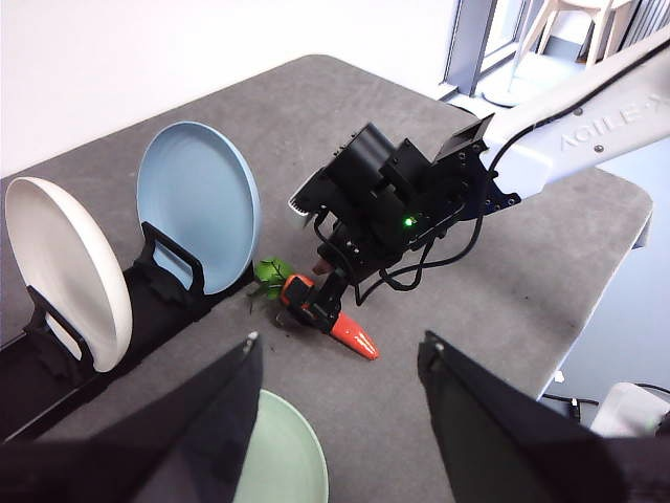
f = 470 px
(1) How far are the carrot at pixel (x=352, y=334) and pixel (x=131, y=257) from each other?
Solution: 320 mm
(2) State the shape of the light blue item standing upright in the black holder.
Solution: Round and flat, like a disc
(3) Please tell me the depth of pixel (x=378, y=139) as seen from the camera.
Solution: 415 mm
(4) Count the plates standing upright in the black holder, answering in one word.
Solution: Two
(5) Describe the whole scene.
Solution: A white and black robot arm reaches over a dark grey table and grips a toy-like carrot with green leaves. Behind it, a white plate and a blue plate stand upright in a black holder, and a pale green plate lies in the foreground. Blurry dark gripper fingers appear at the bottom, and part of a wooden chair is visible in the background.
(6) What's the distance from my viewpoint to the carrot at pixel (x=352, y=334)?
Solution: 554 mm
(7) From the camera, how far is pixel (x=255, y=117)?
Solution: 917 mm
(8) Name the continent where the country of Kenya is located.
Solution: Africa
